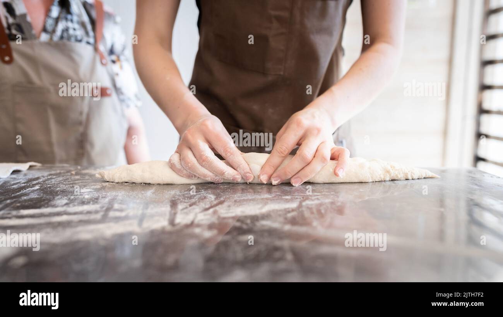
Measure the dough @ <257, 163> for me, longest side.
About 0.460 m

What's the camera's distance to the dough @ <257, 163>?
About 0.698 m

